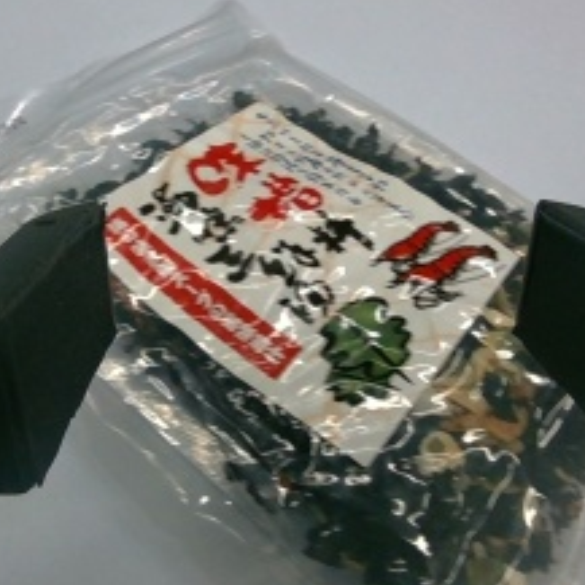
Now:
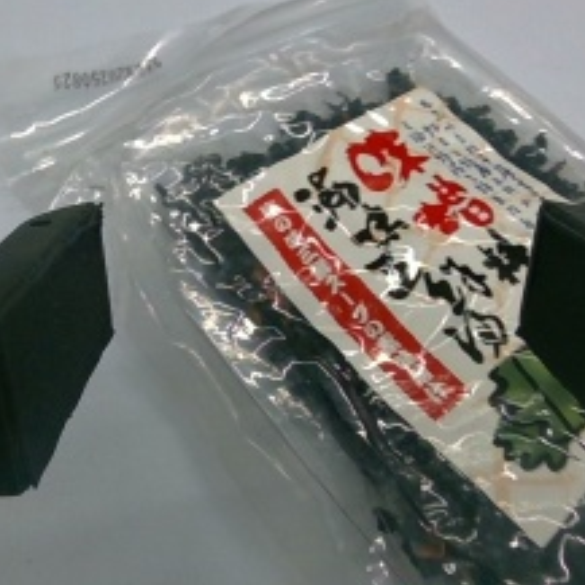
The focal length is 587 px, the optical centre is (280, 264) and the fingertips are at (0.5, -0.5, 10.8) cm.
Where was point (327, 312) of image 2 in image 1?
[174, 304]
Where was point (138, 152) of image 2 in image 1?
out of view
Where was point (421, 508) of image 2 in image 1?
[263, 455]
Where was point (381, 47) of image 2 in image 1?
[222, 75]
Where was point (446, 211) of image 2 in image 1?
[278, 202]
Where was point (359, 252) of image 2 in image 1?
[200, 248]
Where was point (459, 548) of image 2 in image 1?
[297, 482]
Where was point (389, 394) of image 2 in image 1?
[231, 363]
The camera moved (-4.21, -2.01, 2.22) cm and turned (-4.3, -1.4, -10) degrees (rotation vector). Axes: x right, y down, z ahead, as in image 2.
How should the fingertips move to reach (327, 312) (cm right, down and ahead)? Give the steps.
In image 1: (174, 304)
Lens distortion: small
Corrected for the turn = (174, 304) rotated by (4.3, 1.4, 10) degrees = (187, 242)
Parallax in x = 187 - 327 = -140 px
Pixels from centre = 187 - 280 = -93 px
Depth = (focal length · move right - pixels from centre · move ahead) / parallax = (587 · (-4.21) - (-93) · 2.22) / (-140) = (-2471.27 - (-206.46)) / (-140) = -2264.81 / (-140) = 16.2 cm
Right of the camera = (x - centre x) · depth / focal length = (327 - 280) · 16.2 / 587 = 1.3 cm
Down from the camera = (y - centre y) · depth / focal length = (312 - 264) · 16.2 / 587 = 1.3 cm
From the fingertips = (right, down, depth) - fingertips = (1.3, 1.3, 16.2) - (0.5, -0.5, 10.8) = (0.8, 1.8, 5.4) cm
Between the fingers? no
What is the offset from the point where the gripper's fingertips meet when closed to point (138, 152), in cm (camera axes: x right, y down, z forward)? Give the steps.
In image 1: out of view, so can't triangulate
Depth by eye ≈ 18.1 cm
Right of the camera = (x - centre x) · depth / focal length = (138 - 280) · 18.1 / 587 = -4.4 cm
Down from the camera = (y - centre y) · depth / focal length = (152 - 264) · 18.1 / 587 = -3.5 cm
From the fingertips = (right, down, depth) - fingertips = (-4.4, -3.5, 18.1) - (0.5, -0.5, 10.8) = (-4.9, -3.0, 7.3) cm
Between the fingers? no
